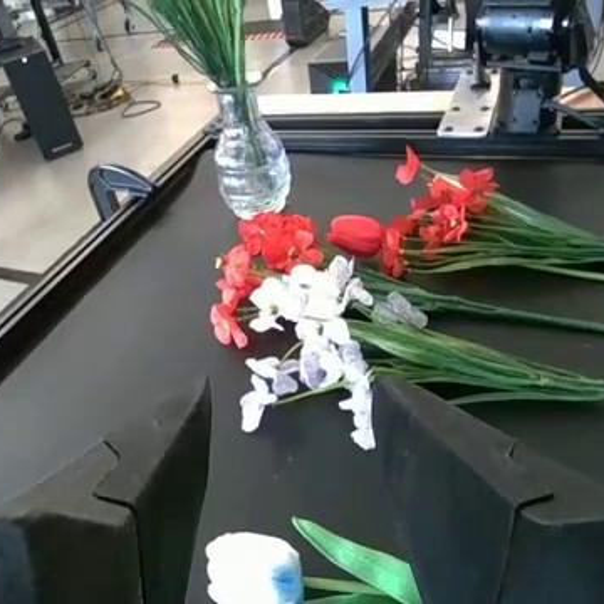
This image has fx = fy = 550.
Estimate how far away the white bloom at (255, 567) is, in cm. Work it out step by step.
Real size ≈ 4.2 cm
Endpoints: (207, 567), (299, 567)
Size in the image = 299 - 207 = 92 px
Distance from the camera = focal length * real size / size in the image = 550 * 4.2 / 92 = 25.1 cm
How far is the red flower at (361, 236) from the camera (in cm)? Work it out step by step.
Real size ≈ 4.3 cm
Endpoints: (328, 236), (381, 236)
Size in the image = 381 - 328 = 53 px
Distance from the camera = focal length * real size / size in the image = 550 * 4.3 / 53 = 44.6 cm
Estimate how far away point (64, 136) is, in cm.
334.0
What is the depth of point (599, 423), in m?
0.301
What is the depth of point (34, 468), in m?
0.355
